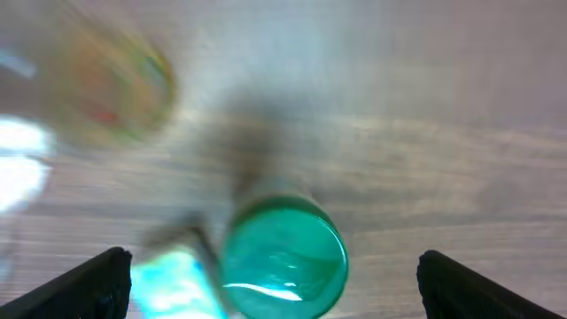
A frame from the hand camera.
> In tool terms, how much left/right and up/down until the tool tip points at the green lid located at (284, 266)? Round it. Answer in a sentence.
That's 0 centimetres to the right and 3 centimetres down.
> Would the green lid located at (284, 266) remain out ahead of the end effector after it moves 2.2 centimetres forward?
yep
